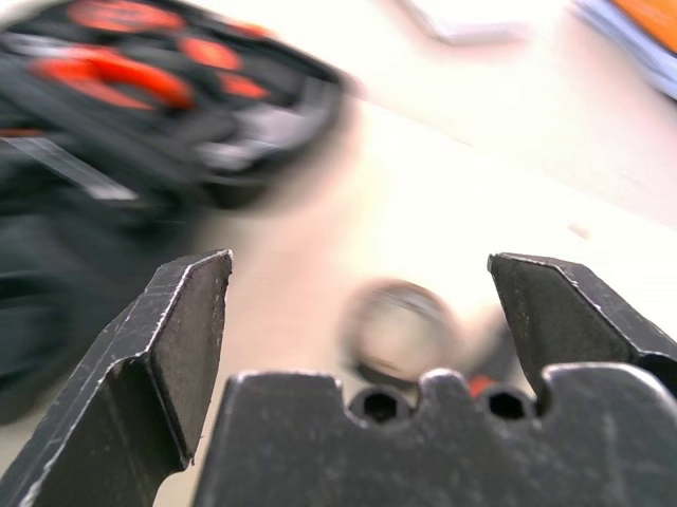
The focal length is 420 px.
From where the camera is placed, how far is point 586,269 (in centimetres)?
7.6

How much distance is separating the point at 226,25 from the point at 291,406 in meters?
0.319

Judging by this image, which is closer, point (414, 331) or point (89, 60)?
point (414, 331)

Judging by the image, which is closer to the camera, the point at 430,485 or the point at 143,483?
the point at 430,485

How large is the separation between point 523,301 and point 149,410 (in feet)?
0.243

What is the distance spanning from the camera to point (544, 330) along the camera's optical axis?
0.081 meters

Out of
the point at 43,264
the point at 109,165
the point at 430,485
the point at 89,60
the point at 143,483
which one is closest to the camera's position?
the point at 430,485

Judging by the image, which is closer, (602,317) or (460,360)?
(602,317)

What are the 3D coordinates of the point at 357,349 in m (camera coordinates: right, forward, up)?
(0.010, 0.190, -0.044)

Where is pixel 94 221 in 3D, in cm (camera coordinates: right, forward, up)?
(-11.8, 20.6, 1.5)

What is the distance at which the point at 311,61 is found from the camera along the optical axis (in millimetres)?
287

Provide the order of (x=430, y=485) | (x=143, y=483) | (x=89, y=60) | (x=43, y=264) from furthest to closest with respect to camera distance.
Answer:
(x=89, y=60)
(x=43, y=264)
(x=143, y=483)
(x=430, y=485)

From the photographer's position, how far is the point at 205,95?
0.851 ft

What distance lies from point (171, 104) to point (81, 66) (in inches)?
2.55

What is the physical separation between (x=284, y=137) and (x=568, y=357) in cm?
21.1

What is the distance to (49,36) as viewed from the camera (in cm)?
27.8

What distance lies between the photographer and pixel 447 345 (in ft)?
0.643

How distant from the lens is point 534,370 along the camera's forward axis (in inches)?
3.36

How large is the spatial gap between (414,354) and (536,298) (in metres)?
0.113

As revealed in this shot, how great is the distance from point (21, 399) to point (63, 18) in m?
0.267

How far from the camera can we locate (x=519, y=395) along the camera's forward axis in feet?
0.172

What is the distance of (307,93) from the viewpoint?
27.8cm

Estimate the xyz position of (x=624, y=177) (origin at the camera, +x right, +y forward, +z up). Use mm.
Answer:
(209, 302, 53)
